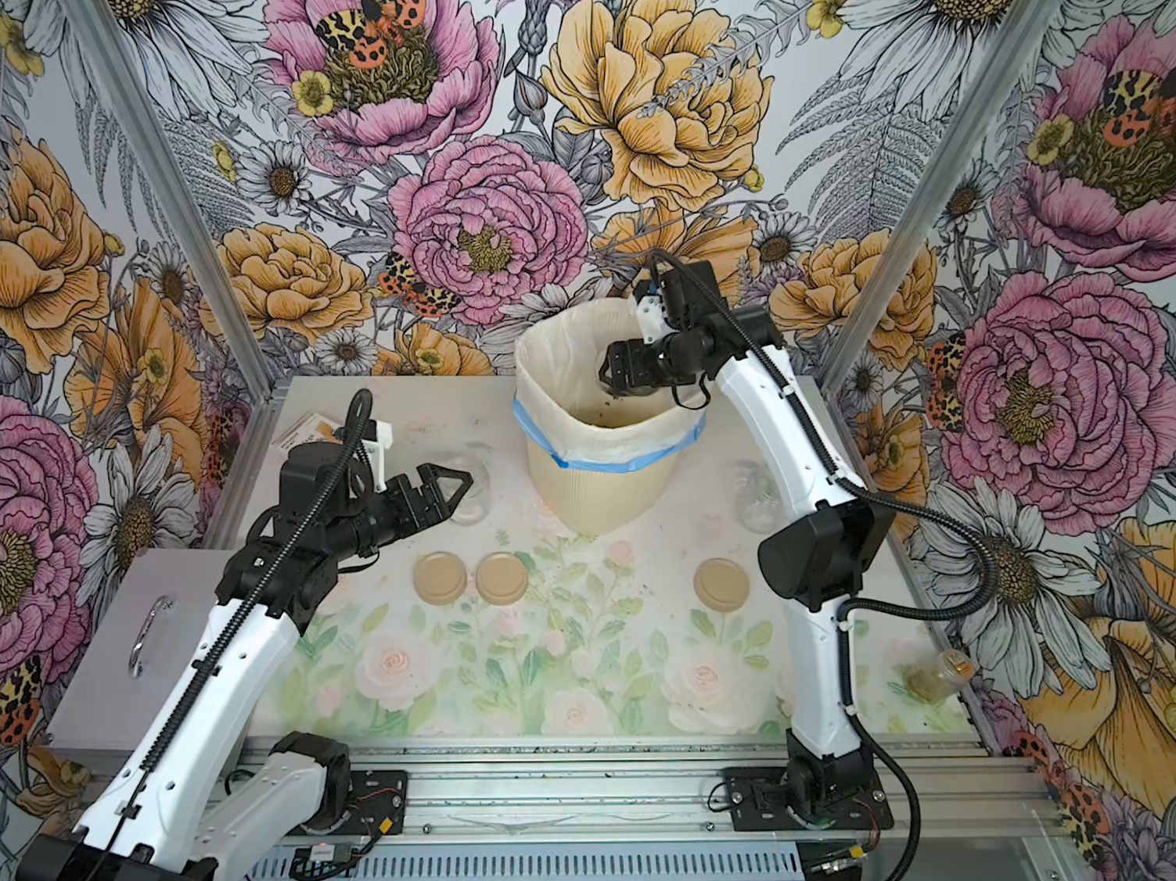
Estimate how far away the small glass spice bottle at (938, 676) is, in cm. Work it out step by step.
Real size: about 9.8 cm
Edge pixels: (905, 692), (972, 659)
Size in the image = sqrt((972 - 905)^2 + (692 - 659)^2) = 75 px
Focal length: about 590 px
Distance from the camera = focal length * real size / size in the image = 590 * 9.8 / 75 = 77.1 cm
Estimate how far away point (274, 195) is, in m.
0.966
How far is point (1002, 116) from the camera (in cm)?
83.1
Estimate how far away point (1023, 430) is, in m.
0.797
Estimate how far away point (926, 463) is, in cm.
99.3
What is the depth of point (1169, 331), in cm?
61.9
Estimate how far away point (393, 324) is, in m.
1.166
